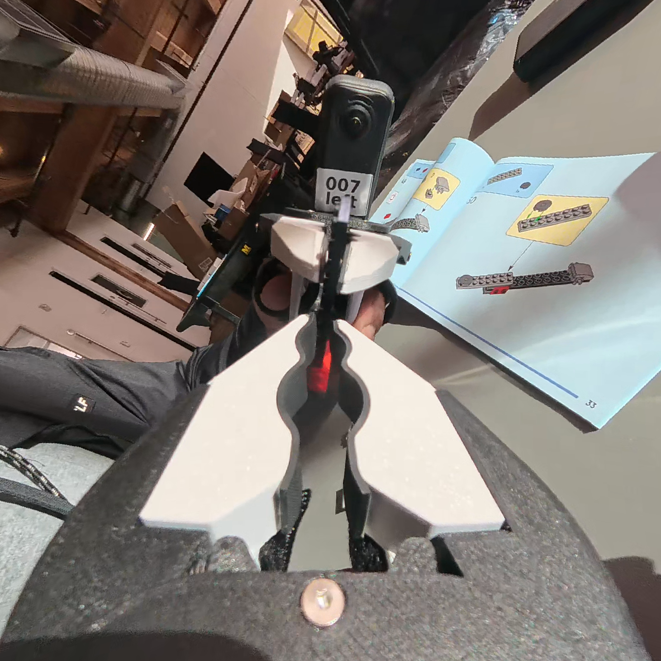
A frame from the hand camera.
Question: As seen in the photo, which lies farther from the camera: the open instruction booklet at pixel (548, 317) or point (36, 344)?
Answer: Point (36, 344).

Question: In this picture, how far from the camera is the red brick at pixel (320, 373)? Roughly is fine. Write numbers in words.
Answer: Seventeen centimetres.

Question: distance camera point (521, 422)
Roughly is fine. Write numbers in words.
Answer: Seventeen centimetres.

